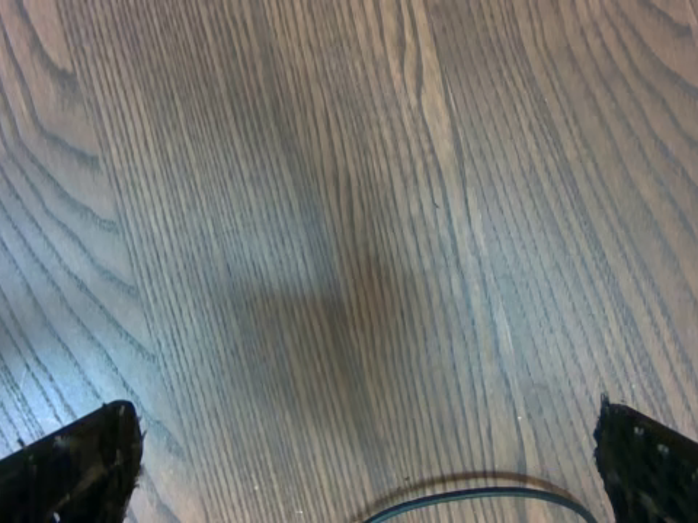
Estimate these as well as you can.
depth at the point at [236, 419]: 0.228 m.
camera depth of the counter at [342, 173]: 0.223 m.
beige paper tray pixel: No beige paper tray in view.
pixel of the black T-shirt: No black T-shirt in view.
